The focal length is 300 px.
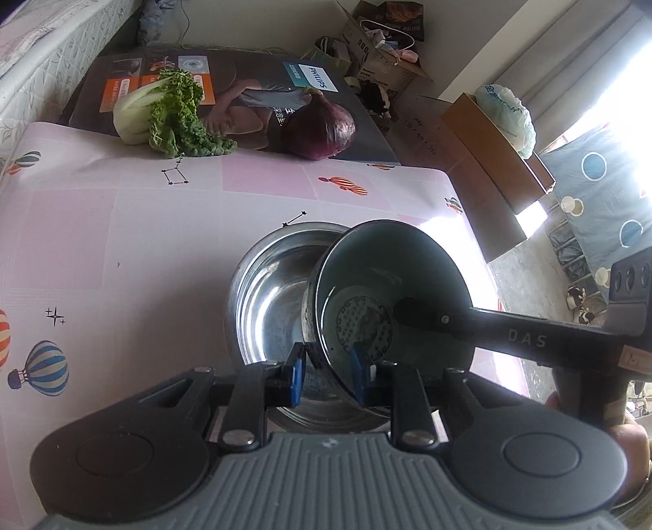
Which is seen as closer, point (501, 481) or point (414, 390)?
point (501, 481)

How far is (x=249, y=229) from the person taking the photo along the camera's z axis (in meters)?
0.27

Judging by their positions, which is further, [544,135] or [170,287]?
[544,135]

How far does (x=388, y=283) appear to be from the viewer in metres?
0.20

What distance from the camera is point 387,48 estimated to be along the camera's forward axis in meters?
1.05

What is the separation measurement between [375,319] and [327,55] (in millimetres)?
1374

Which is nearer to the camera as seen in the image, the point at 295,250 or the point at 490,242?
the point at 295,250

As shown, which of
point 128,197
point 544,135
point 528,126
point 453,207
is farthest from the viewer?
point 544,135

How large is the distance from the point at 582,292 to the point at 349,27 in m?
2.21

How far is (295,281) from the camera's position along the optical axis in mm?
228

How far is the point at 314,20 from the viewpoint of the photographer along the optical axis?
1125 mm

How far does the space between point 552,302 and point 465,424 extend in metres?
1.98

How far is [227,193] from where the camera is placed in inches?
10.71

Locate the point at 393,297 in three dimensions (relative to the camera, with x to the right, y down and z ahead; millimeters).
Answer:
(44, 14, 205)

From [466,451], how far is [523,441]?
15 mm

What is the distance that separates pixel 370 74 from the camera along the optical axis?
1.18 meters

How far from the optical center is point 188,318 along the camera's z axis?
213 millimetres

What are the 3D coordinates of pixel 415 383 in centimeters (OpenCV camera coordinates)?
(2.6, 3.2, 8.7)

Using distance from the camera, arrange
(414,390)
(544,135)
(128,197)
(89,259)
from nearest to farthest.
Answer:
(414,390)
(89,259)
(128,197)
(544,135)

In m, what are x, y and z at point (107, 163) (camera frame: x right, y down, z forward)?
(-0.237, -0.121, 0.243)

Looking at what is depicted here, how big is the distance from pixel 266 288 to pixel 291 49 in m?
1.61

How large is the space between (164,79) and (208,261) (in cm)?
24.8

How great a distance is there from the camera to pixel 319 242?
0.24m
